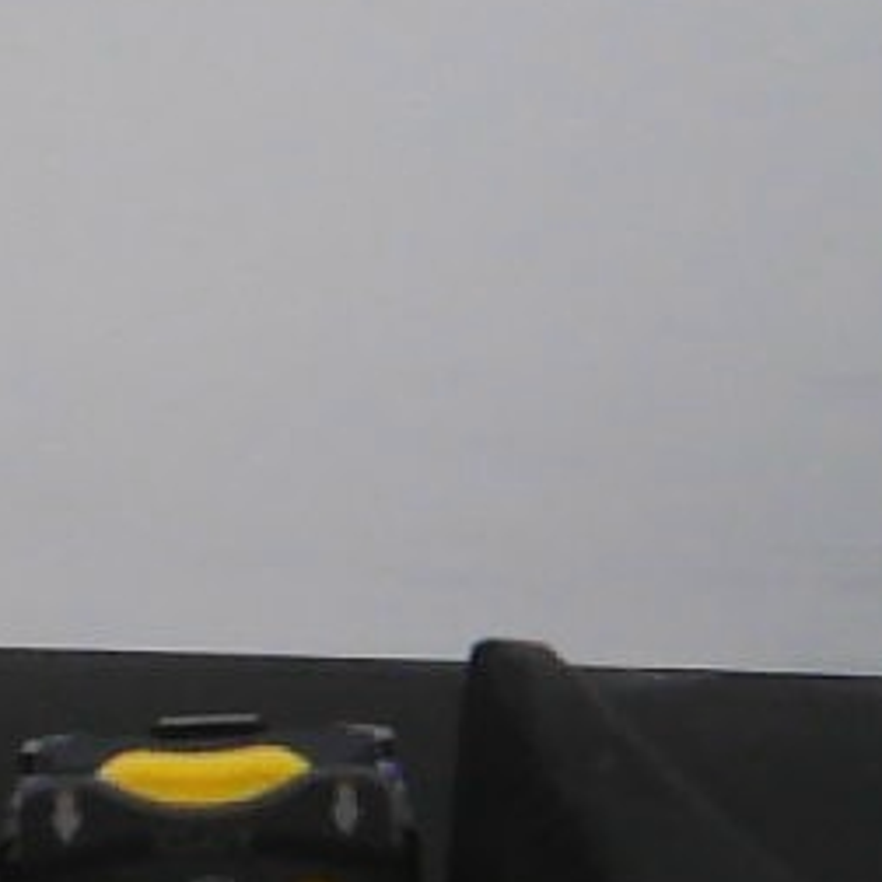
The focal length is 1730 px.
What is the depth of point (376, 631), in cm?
95.1
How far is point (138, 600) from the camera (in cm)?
95.4
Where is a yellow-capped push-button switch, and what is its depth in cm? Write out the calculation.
Location: (162, 775)
Edge pixels: (106, 780), (302, 774)
Size in pixels = √((302 - 106)² + (780 - 774)²) = 196 px
Real size ≈ 1.1 cm
Depth = focal length · real size / size in pixels = 1730 · 1.1 / 196 = 9.7 cm
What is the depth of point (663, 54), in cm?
84.4
